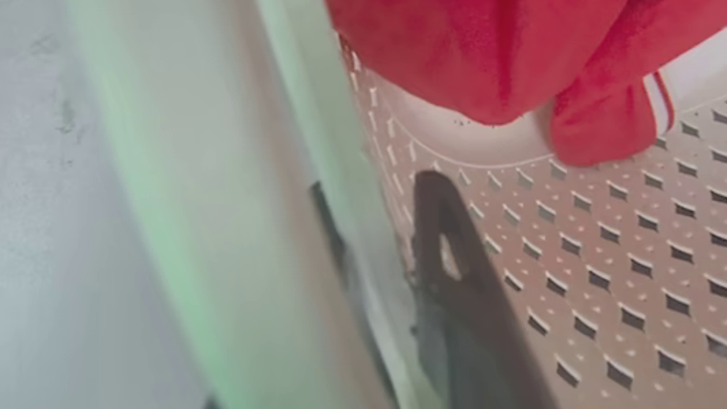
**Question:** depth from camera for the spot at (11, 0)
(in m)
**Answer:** 0.353 m or so.

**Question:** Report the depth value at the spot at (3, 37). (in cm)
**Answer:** It's roughly 35.5 cm from the lens.

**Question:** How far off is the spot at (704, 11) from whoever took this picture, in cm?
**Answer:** About 21.9 cm.

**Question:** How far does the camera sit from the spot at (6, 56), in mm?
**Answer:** The depth is 355 mm.

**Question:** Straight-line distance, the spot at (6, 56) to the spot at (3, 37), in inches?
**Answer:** 0.4 in

